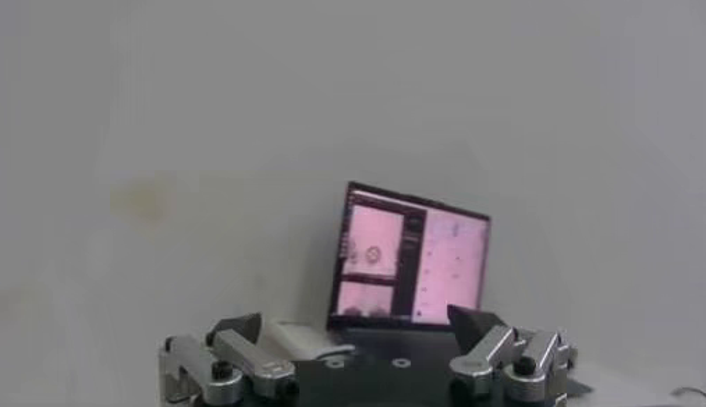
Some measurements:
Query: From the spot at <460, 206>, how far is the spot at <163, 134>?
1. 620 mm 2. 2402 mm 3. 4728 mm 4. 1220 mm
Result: 1. 620 mm
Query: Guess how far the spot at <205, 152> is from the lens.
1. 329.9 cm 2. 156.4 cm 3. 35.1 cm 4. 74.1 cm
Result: 4. 74.1 cm
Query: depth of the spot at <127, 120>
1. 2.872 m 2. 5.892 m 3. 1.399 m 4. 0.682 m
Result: 4. 0.682 m
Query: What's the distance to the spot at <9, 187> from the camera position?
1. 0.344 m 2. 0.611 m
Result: 2. 0.611 m
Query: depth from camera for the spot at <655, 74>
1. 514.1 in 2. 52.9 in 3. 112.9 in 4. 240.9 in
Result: 2. 52.9 in
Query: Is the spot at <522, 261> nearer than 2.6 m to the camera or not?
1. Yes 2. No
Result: 1. Yes
